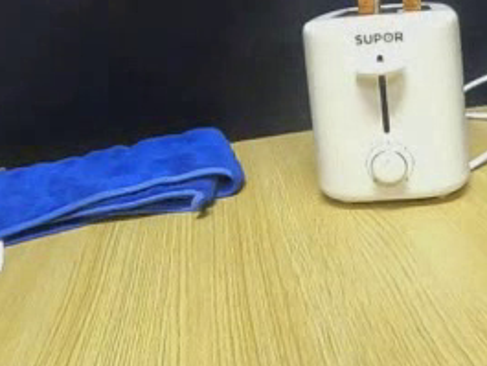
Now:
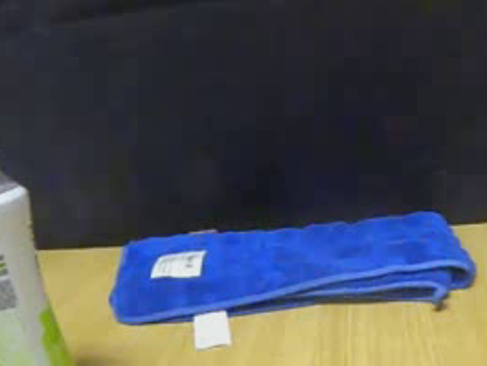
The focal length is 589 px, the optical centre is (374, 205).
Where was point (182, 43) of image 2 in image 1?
out of view
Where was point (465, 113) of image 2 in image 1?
[231, 31]
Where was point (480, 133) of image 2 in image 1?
[248, 50]
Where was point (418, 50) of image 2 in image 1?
out of view
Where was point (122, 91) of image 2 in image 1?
out of view
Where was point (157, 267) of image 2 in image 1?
out of view
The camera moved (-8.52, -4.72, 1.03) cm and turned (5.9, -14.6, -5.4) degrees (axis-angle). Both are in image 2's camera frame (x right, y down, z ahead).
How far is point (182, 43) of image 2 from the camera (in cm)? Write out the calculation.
In image 1: out of view, so can't triangulate
Depth by eye ≈ 65.0 cm
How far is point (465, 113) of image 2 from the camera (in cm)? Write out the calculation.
In image 1: (231, 31)
Lens distortion: too large to triangulate
Depth by eye ≈ 69.2 cm
